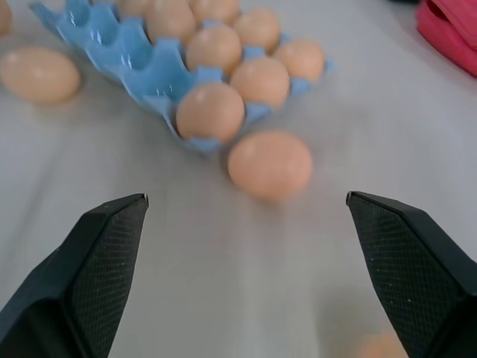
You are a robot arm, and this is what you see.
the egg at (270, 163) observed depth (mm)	186
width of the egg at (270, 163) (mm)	55
